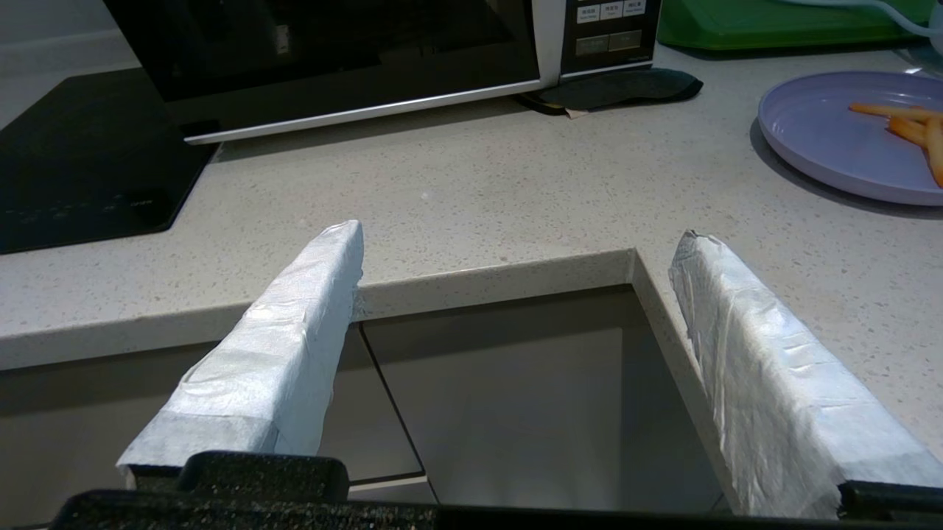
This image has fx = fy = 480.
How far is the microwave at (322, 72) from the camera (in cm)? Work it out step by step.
True size ≈ 42.8 cm
Opposite edges: (146, 72), (599, 72)
Size in the image = 599 - 146 = 453 px
Distance from the camera = focal length × true size / size in the image = 480 × 42.8 / 453 = 45.4 cm
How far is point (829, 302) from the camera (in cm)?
29.1
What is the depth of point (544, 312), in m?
0.382
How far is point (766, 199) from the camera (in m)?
0.359
